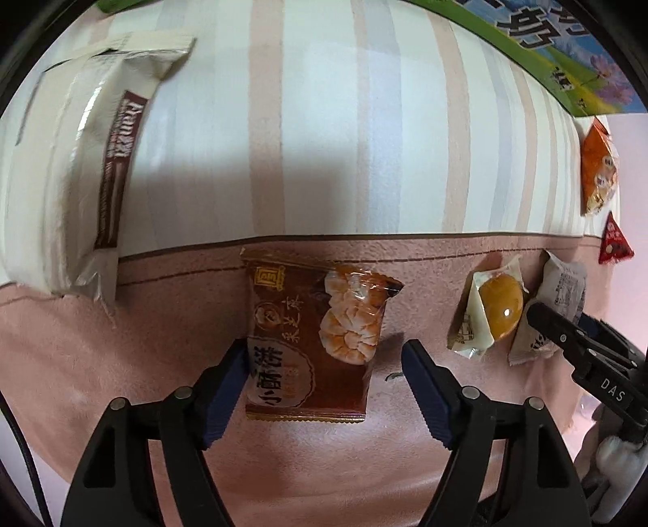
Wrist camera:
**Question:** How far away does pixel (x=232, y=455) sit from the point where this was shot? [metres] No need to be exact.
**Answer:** 0.12 metres

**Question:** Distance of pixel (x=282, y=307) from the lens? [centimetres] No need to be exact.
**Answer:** 8 centimetres

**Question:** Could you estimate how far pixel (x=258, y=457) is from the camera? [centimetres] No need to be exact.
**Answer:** 12 centimetres

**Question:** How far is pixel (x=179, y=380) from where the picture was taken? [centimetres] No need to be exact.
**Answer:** 10 centimetres

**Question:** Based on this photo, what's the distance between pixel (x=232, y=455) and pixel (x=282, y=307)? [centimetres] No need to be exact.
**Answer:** 12 centimetres

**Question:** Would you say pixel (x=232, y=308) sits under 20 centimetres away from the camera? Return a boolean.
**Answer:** true

